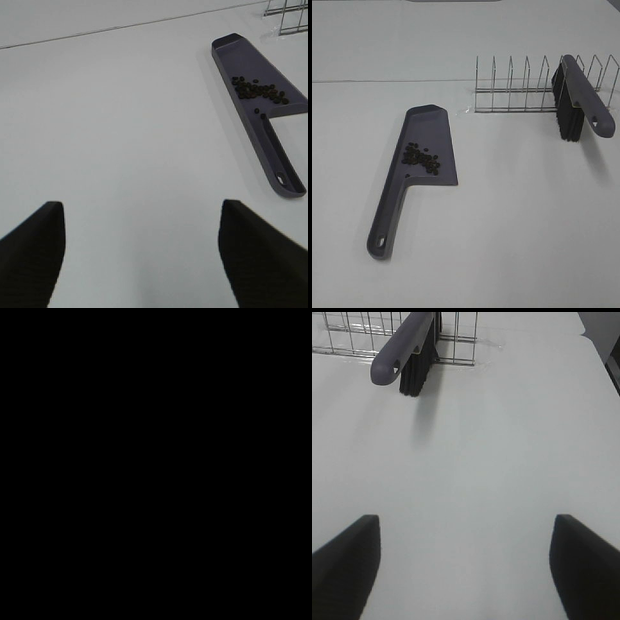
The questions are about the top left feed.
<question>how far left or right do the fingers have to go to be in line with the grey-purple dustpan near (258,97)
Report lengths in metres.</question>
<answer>0.193m right</answer>
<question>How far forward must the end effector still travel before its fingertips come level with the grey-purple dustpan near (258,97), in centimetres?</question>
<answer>39.4cm</answer>
